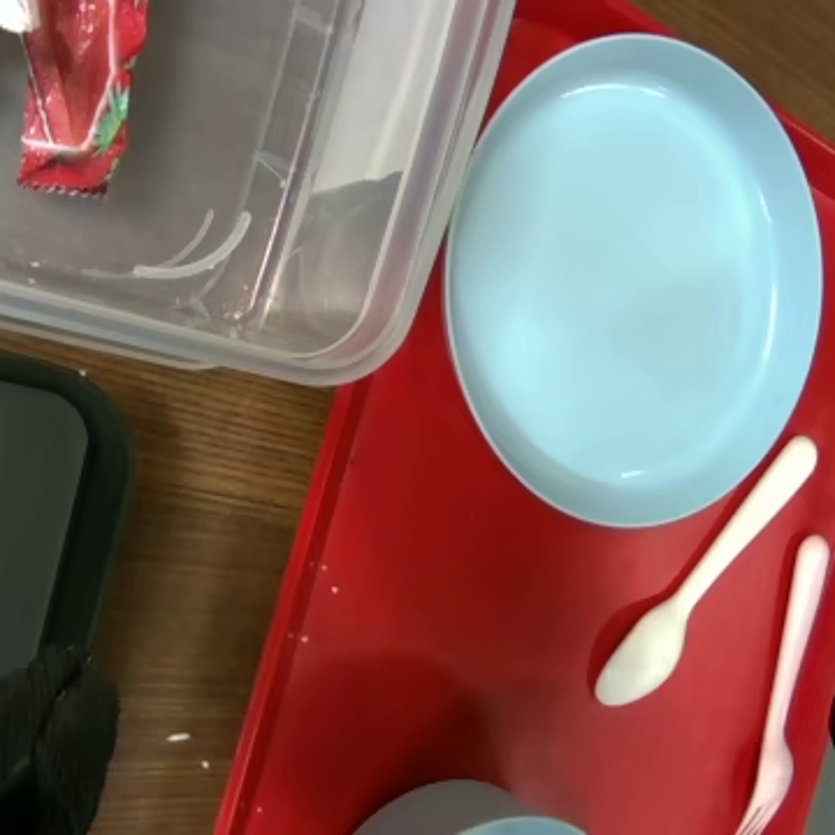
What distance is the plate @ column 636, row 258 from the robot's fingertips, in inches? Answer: 9.5 inches, roughly.
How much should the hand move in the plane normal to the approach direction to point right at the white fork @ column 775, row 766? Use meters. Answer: The sideways and vertical offset from the gripper's axis to the white fork @ column 775, row 766 is 0.149 meters to the right and 0.245 meters down.
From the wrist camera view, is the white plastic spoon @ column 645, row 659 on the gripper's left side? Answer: No
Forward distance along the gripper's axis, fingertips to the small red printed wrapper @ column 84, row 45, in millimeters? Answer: Approximately 146 millimeters.
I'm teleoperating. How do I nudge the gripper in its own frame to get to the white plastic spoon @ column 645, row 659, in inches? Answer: The hand-frame displacement from the fingertips to the white plastic spoon @ column 645, row 659 is 2.9 inches to the right, 6.4 inches down and 6.9 inches forward.
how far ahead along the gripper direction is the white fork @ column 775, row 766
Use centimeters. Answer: Roughly 18.7 centimeters ahead of the tips.
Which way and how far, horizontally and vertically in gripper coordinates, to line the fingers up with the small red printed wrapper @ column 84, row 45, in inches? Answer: The sideways and vertical offset from the gripper's axis to the small red printed wrapper @ column 84, row 45 is 4.0 inches to the left and 2.9 inches up.
